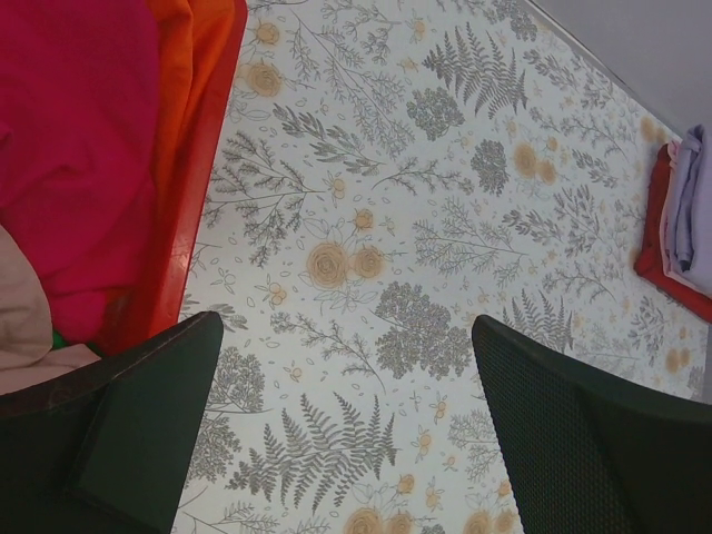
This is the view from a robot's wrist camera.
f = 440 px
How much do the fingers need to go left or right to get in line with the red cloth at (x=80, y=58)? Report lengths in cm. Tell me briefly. About 13.1 centimeters to the left, I think.
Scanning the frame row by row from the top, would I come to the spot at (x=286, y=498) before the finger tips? No.
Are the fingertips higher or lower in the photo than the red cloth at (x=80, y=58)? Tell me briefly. The fingertips are lower in the photo.
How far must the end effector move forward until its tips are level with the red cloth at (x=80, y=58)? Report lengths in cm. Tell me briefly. That'd be 13.4 centimeters.
